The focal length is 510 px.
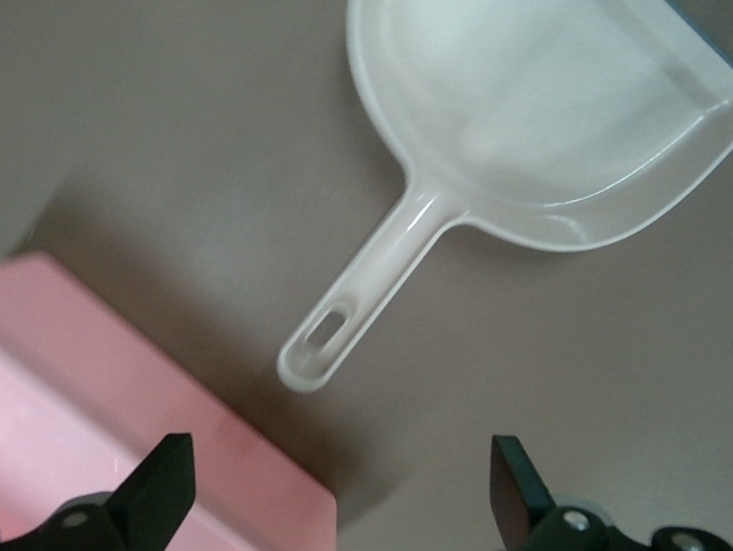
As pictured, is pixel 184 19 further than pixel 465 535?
No

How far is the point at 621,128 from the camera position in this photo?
312mm

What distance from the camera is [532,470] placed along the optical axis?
0.128m

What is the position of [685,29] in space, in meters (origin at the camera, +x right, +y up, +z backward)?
(0.188, 0.145, -0.294)

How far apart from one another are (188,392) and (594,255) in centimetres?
30.0

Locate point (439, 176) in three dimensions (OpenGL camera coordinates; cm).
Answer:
(4.4, 5.9, -30.3)

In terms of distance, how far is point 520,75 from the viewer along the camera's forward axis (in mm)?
306

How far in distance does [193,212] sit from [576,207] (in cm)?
25.3

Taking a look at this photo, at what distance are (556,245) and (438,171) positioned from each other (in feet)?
0.268

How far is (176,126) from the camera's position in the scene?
1.089 feet

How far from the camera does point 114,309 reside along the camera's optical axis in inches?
14.70

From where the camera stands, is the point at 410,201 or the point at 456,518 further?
the point at 456,518

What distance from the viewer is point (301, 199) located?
1.123ft

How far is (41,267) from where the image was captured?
1.129 feet

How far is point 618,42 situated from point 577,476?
1.032 feet

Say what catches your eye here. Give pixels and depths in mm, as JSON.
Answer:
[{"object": "dustpan", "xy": [541, 96], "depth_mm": 309}]

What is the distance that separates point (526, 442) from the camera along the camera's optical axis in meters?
0.391

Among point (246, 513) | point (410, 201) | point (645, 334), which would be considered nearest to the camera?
point (410, 201)
